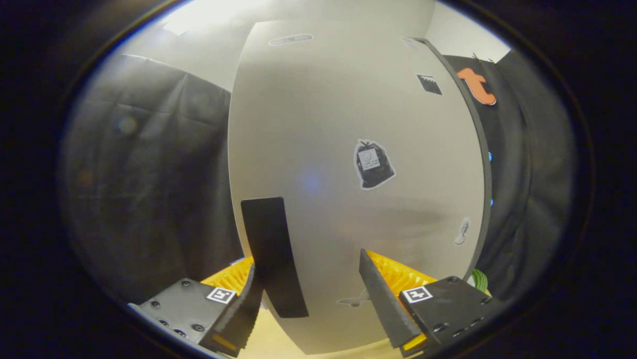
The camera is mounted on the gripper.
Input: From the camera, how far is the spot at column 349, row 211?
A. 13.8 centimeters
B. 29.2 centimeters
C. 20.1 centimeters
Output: A. 13.8 centimeters
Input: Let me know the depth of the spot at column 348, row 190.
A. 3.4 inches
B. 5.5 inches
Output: B. 5.5 inches
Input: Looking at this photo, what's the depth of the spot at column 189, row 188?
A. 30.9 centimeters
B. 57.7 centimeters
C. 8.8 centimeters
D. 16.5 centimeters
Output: B. 57.7 centimeters
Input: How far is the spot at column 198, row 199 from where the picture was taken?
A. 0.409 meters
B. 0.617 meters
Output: B. 0.617 meters
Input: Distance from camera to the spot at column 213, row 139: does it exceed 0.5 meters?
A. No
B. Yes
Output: B. Yes
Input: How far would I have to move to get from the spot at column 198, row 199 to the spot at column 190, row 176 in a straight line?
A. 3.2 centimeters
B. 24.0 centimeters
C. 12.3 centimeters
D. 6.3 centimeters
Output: C. 12.3 centimeters
